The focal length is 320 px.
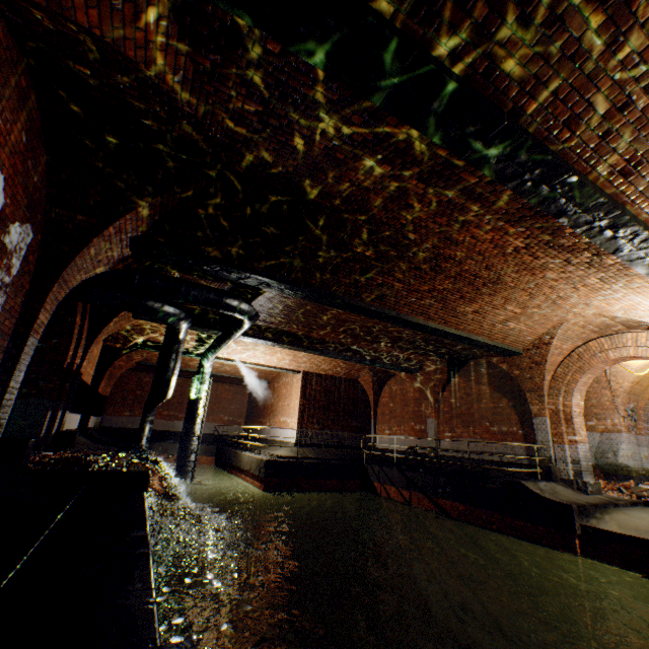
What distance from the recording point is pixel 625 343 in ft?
31.8

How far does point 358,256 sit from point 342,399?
13.2 meters

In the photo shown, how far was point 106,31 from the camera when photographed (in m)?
2.79

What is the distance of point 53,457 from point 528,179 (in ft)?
37.5

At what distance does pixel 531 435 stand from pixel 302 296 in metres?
9.82

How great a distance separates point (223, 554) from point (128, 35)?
1847cm

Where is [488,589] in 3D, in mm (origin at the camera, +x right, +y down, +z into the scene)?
(4818, 7802, 9547)

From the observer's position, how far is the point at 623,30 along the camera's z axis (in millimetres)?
2857

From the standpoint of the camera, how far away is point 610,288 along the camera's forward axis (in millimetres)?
7164

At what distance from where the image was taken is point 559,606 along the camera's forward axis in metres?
8.01

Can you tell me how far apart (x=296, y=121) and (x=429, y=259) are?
4.04 meters

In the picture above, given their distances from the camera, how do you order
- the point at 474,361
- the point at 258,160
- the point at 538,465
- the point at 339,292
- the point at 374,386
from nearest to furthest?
the point at 258,160 → the point at 339,292 → the point at 538,465 → the point at 474,361 → the point at 374,386

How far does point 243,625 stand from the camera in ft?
34.9

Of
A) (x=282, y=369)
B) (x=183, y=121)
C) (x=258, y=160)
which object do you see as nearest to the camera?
(x=183, y=121)

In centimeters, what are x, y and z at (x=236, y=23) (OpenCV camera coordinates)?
(-78, -266, 287)

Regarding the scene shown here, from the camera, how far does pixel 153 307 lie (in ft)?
27.1

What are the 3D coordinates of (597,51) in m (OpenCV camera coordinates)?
(2.51, -2.51, 2.98)

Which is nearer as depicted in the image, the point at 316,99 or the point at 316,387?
the point at 316,99

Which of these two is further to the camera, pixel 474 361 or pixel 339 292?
pixel 474 361

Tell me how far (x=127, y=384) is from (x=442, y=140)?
81.0ft

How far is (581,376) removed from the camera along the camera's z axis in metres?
10.6

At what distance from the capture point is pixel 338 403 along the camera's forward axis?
60.7ft

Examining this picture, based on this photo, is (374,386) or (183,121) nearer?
(183,121)
